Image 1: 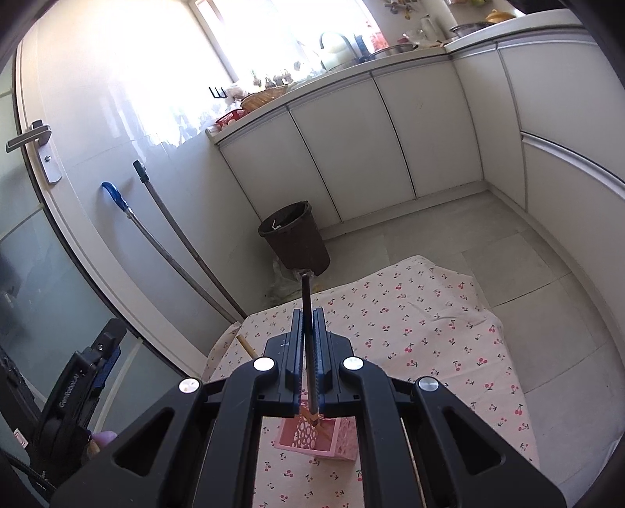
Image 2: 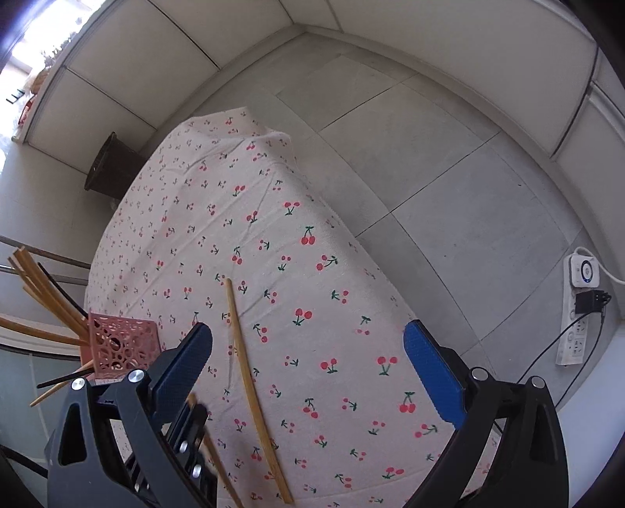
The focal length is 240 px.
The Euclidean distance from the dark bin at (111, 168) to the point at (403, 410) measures 1050 mm.
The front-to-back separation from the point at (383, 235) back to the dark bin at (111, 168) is 194 mm.
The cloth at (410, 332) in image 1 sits 370 mm from the camera.
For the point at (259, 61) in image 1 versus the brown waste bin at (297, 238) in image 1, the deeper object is the point at (259, 61) in image 1.
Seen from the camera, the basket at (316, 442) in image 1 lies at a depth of 252 mm.
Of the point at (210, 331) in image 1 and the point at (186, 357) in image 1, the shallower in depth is the point at (186, 357) in image 1.
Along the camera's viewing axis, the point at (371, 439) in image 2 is 139 mm out.
